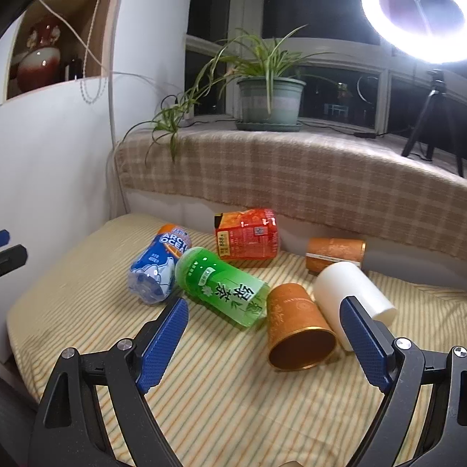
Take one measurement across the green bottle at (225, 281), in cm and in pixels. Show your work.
True size ≈ 5.7 cm
Edge pixels: (211, 307), (234, 266)
Size in the image = √((234 − 211)² + (307 − 266)²) = 47 px
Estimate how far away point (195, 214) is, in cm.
45.6
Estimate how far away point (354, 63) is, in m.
0.677
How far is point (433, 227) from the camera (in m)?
0.276
